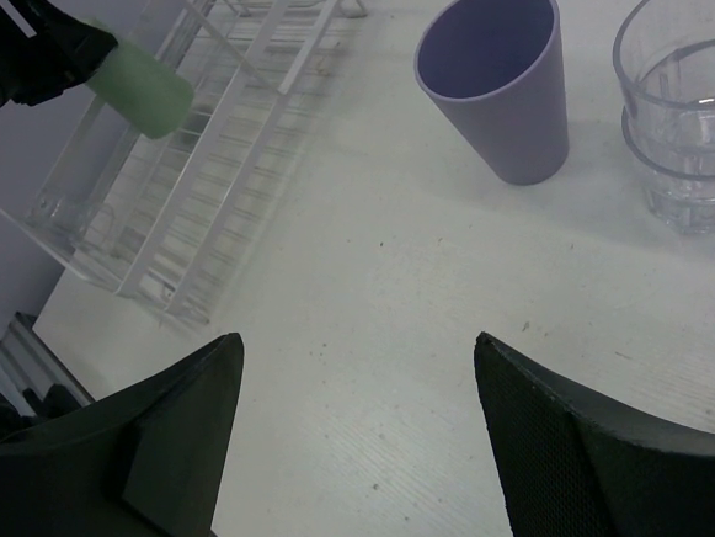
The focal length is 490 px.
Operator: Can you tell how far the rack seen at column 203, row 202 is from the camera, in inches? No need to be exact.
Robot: 23 inches.
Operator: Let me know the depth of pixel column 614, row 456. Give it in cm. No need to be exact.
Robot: 6 centimeters.
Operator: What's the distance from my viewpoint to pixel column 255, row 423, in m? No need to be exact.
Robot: 0.43 meters.
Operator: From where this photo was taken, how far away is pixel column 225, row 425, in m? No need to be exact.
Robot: 0.13 meters.
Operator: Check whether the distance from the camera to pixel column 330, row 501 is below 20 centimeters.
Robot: No.
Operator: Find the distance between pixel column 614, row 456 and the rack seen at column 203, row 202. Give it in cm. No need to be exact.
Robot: 57 centimeters.
